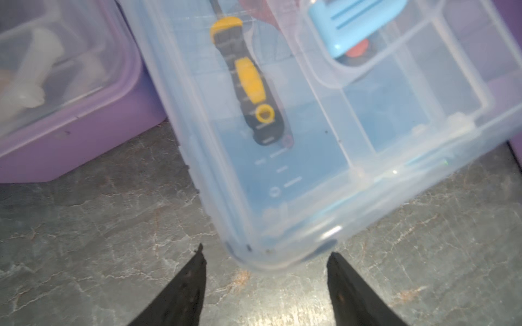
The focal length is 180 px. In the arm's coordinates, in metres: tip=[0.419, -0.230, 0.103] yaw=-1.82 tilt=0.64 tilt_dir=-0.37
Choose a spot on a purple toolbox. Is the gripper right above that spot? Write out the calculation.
Purple toolbox: at (80, 101)
Spot straight below the gripper: (254, 230)
Gap right in the image ≈ -0.106 m
Gap up in the image ≈ 0.085 m
Image right, in the arm's axes = (cos(yaw), sin(yaw)) = (cos(-1.82), sin(-1.82)) = (-0.247, -0.969)
Image up, in the arm's axes = (-sin(yaw), cos(yaw)) = (0.969, -0.247)
Move = gap right * image right + gap up * image up = -0.106 * (-0.247, -0.969) + 0.085 * (0.969, -0.247) = (0.109, 0.082) m
New position = tip + move = (0.419, -0.230) + (0.109, 0.082) = (0.528, -0.148) m
Length of the move = sqrt(0.109^2 + 0.082^2) = 0.136 m
Lined up (within 0.02 m)? 0.136 >= 0.02, so no
